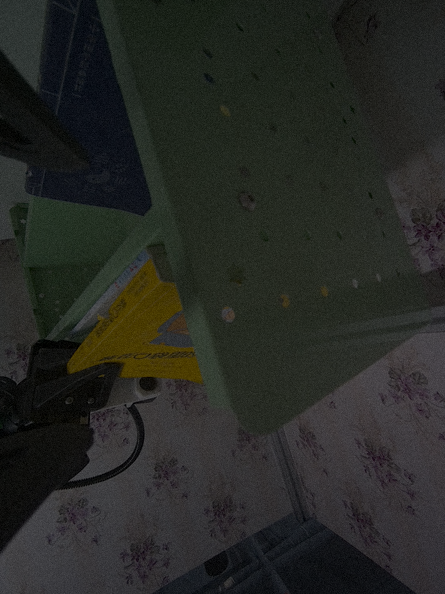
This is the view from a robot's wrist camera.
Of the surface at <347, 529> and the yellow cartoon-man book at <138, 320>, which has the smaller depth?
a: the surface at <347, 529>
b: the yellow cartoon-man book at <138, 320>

b

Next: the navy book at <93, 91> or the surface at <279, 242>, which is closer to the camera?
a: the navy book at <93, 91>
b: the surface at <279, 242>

b

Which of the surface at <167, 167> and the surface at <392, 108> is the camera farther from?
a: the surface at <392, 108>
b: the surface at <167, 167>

a

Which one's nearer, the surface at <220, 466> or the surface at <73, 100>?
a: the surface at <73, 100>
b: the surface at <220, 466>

a

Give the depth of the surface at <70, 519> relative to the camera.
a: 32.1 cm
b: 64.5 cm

b

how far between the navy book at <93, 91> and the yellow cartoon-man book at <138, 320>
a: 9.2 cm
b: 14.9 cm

b

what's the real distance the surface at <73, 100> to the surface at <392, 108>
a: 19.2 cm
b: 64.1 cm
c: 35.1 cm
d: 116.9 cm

c

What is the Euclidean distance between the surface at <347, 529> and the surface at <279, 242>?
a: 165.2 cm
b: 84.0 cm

b

